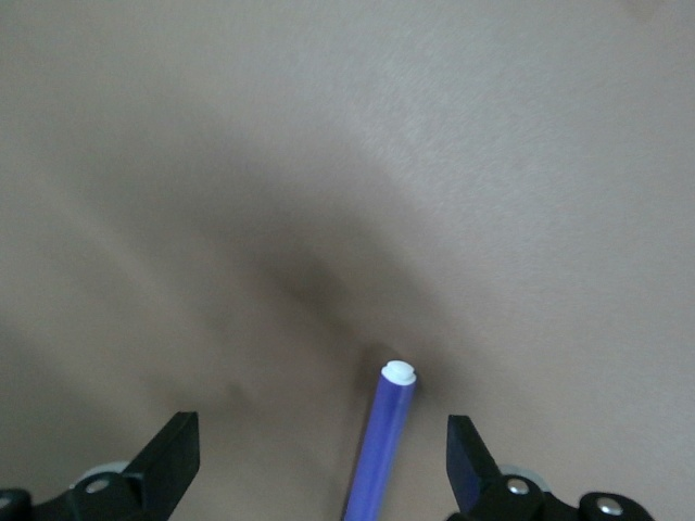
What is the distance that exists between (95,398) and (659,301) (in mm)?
256

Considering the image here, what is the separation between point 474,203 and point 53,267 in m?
0.184

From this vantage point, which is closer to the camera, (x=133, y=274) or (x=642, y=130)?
(x=642, y=130)

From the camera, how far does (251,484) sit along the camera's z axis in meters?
0.202

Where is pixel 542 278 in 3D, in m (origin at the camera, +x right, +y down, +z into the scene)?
(0.080, 0.006, 0.176)

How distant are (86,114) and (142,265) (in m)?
0.066

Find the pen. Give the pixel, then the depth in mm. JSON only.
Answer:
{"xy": [382, 450], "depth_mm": 181}

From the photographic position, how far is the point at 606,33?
0.157 metres

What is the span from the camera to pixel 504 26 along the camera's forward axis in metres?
0.158

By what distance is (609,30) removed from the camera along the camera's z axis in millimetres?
157

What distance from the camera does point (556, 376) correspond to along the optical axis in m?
0.184

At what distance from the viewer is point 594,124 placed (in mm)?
163

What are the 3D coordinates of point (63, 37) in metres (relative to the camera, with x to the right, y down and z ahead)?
(-0.114, -0.091, 0.166)

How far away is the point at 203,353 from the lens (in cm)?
19.0

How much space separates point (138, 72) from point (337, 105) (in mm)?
81

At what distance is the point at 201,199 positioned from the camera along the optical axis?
176mm

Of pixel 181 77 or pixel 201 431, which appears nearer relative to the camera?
pixel 181 77
